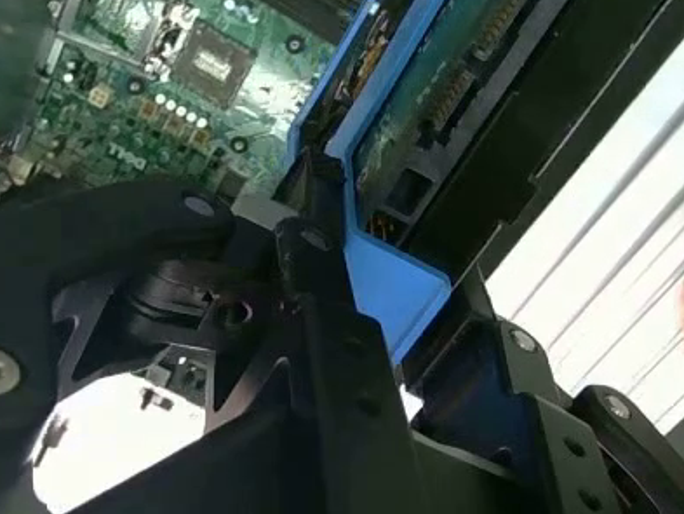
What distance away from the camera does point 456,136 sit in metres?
0.129

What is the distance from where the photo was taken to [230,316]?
11.0 cm

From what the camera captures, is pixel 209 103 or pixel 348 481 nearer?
pixel 348 481

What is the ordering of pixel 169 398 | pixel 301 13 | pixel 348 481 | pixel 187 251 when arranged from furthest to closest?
pixel 301 13 → pixel 169 398 → pixel 187 251 → pixel 348 481

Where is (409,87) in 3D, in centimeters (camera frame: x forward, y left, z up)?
(14.0, -1.4, 3.4)

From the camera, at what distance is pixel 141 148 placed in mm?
456

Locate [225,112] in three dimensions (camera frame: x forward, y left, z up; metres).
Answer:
(0.442, 0.075, 0.092)

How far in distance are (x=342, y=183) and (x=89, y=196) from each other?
0.185 ft

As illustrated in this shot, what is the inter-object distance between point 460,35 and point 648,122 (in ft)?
1.225

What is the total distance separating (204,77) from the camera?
0.431m

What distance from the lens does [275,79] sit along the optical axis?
1.414 ft

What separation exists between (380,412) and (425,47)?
86mm

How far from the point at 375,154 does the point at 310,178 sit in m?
0.015

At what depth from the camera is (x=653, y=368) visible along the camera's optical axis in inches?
21.34

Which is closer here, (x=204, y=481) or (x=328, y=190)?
(x=204, y=481)

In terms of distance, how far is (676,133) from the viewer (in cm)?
45.4

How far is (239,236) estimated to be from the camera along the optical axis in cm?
11.4

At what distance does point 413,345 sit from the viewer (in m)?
0.133

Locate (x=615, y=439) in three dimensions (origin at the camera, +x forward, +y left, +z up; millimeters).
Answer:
(112, -45, -30)

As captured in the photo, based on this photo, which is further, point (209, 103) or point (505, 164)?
point (209, 103)

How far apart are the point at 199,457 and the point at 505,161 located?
8.2 cm

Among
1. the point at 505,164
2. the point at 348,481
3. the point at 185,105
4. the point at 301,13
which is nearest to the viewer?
the point at 348,481

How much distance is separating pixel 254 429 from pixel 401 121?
0.078 metres
